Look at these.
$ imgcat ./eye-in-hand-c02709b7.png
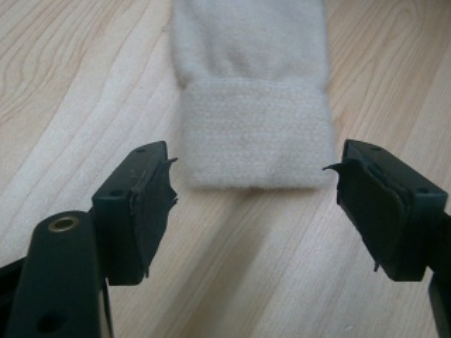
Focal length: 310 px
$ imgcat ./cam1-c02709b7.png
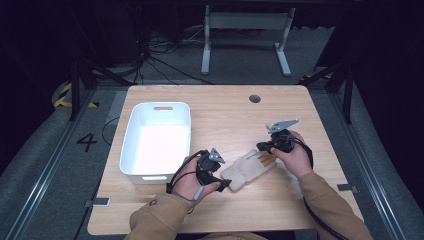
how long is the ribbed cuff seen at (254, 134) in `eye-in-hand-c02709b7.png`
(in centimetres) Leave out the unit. 7.6
